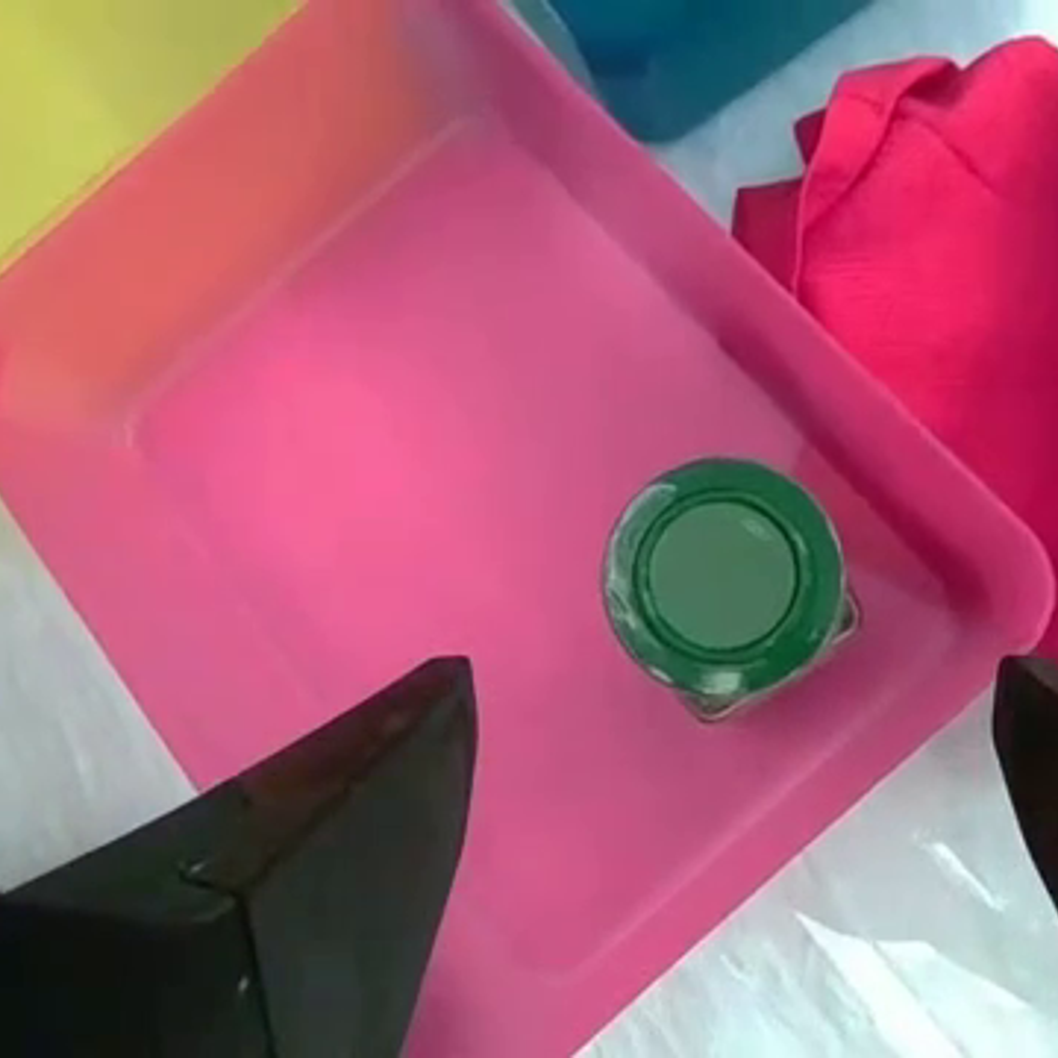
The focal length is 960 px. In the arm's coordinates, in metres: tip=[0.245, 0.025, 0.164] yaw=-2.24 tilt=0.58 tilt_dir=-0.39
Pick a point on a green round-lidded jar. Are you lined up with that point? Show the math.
Green round-lidded jar: at (724, 583)
Going straight down, the gripper lands at: (772, 705)
Gap right in the picture ≈ -0.008 m
Gap up in the picture ≈ 0.022 m
Picture right, in the arm's axes = (cos(yaw), sin(yaw)) = (cos(-2.24), sin(-2.24)) = (-0.620, -0.784)
Picture up, in the arm's axes = (-sin(yaw), cos(yaw)) = (0.784, -0.620)
Move = gap right × picture right + gap up × picture up = -0.008 × (-0.620, -0.784) + 0.022 × (0.784, -0.620) = (0.022, -0.007) m
New position = tip + move = (0.245, 0.025) + (0.022, -0.007) = (0.267, 0.018) m
Length of the move = √(0.022² + (-0.007)²) = 0.023 m
Lined up (within 0.02 m)? 0.023 ≥ 0.02, so no
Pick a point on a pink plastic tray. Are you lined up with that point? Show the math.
Pink plastic tray: at (83, 383)
Going straight down, the gripper lands at: (772, 705)
Gap right in the picture ≈ -0.222 m
Gap up in the picture ≈ 0.102 m
Picture right, in the arm's axes = (cos(yaw), sin(yaw)) = (cos(-2.24), sin(-2.24)) = (-0.620, -0.784)
Picture up, in the arm's axes = (-sin(yaw), cos(yaw)) = (0.784, -0.620)
Move = gap right × picture right + gap up × picture up = -0.222 × (-0.620, -0.784) + 0.102 × (0.784, -0.620) = (0.218, 0.111) m
New position = tip + move = (0.245, 0.025) + (0.218, 0.111) = (0.463, 0.136) m
Length of the move = √(0.218² + 0.111²) = 0.245 m
Lined up (within 0.02 m)? 0.245 ≥ 0.02, so no
